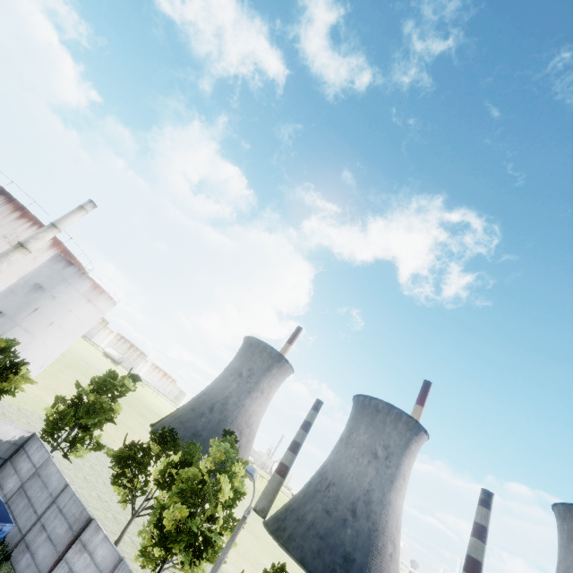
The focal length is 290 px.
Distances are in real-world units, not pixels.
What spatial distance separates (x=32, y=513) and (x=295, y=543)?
69.4 meters

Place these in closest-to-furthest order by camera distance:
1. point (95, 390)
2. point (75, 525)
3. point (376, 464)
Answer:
point (75, 525), point (95, 390), point (376, 464)

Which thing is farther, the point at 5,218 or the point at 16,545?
the point at 5,218

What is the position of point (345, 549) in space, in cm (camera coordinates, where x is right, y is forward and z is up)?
(1310, 6400, -5870)

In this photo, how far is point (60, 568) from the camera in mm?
14359

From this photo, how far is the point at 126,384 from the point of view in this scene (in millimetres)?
24234

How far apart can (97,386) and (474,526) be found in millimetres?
96624

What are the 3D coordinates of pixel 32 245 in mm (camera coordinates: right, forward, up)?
(-36102, 40750, 5794)

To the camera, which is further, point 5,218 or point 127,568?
point 5,218

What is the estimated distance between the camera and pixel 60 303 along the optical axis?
149 feet

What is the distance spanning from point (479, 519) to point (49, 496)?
97.3 m

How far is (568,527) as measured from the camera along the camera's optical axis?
222ft

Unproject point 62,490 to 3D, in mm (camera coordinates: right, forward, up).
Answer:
(-13100, 16734, -11897)

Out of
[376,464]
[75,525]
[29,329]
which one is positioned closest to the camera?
[75,525]

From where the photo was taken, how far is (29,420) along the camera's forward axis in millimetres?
32688

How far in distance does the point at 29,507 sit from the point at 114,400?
8.91m

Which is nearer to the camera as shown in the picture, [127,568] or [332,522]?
[127,568]

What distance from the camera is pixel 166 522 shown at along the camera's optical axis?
1432 cm

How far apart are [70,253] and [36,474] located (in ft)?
247

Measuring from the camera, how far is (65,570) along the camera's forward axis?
14.3m

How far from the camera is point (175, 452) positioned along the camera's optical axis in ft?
74.4

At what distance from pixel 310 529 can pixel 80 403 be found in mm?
68502

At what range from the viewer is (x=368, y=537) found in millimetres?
66625
